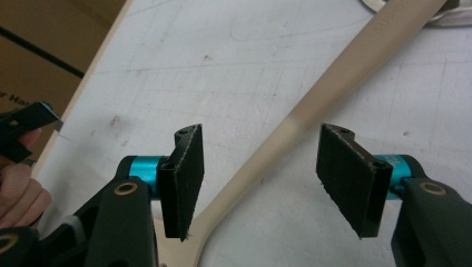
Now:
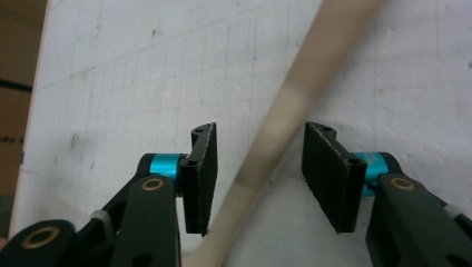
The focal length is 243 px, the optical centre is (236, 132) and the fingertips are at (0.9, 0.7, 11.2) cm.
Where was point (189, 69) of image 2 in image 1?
[226, 90]
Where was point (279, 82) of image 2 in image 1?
[285, 115]
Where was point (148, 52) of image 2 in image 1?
[197, 70]
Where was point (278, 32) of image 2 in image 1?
[295, 82]
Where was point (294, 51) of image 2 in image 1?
[301, 97]
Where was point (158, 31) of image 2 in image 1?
[210, 57]
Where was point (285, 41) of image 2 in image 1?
[298, 89]
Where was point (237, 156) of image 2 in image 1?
[243, 159]
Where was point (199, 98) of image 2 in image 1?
[227, 112]
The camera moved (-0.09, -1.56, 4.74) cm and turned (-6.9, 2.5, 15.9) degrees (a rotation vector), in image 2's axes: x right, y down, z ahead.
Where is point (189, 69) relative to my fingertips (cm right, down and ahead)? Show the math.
Match in image 1: (226, 90)
Lens distortion: small
Without the rotation = (226, 90) rotated by (6.9, -2.5, -15.9) degrees = (199, 65)
Parallax in x = 199 - 189 = 10 px
Pixels from centre = 199 - 236 = -37 px
Depth = (focal length · move right - pixels from centre · move ahead) / parallax = (243 · (-0.09) - (-37) · 4.74) / 10 = (-21.87 - (-175.38)) / 10 = 153.51 / 10 = 15.4 cm
Right of the camera = (x - centre x) · depth / focal length = (189 - 236) · 15.4 / 243 = -3.0 cm
Down from the camera = (y - centre y) · depth / focal length = (69 - 132) · 15.4 / 243 = -4.0 cm
From the fingertips = (right, down, depth) - fingertips = (-3.0, -4.0, 15.4) - (0.9, 0.7, 11.2) = (-3.9, -4.7, 4.2) cm
Is that point where the fingertips would close? no
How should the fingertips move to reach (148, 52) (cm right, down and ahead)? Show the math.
Match in image 1: (197, 70)
Lens distortion: small
Without the rotation = (197, 70) rotated by (6.9, -2.5, -15.9) degrees = (164, 53)
Parallax in x = 164 - 148 = 16 px
Pixels from centre = 164 - 236 = -72 px
Depth = (focal length · move right - pixels from centre · move ahead) / parallax = (243 · (-0.09) - (-72) · 4.74) / 16 = (-21.87 - (-341.28)) / 16 = 319.41 / 16 = 20.0 cm
Right of the camera = (x - centre x) · depth / focal length = (148 - 236) · 20.0 / 243 = -7.2 cm
Down from the camera = (y - centre y) · depth / focal length = (52 - 132) · 20.0 / 243 = -6.6 cm
From the fingertips = (right, down, depth) - fingertips = (-7.2, -6.6, 20.0) - (0.9, 0.7, 11.2) = (-8.1, -7.3, 8.8) cm
Is that point where the fingertips would close? no
